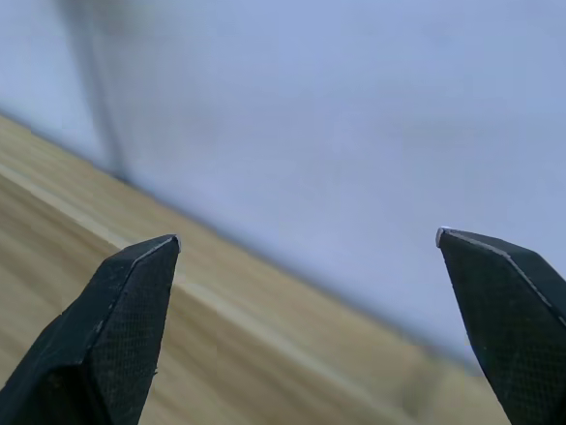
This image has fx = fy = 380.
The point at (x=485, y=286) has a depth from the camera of 8.0 cm.
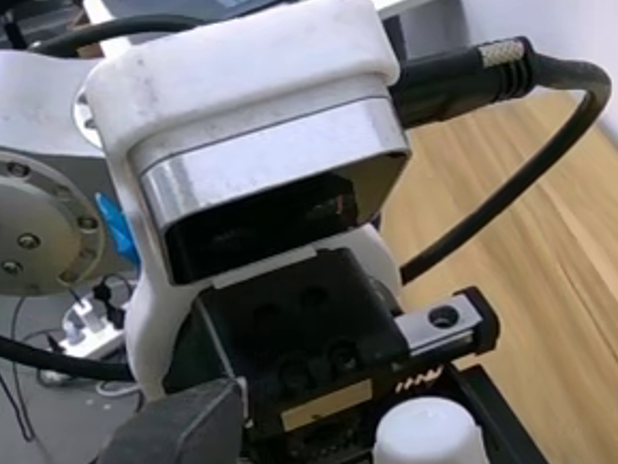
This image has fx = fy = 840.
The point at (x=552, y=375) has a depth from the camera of 37.5 cm.
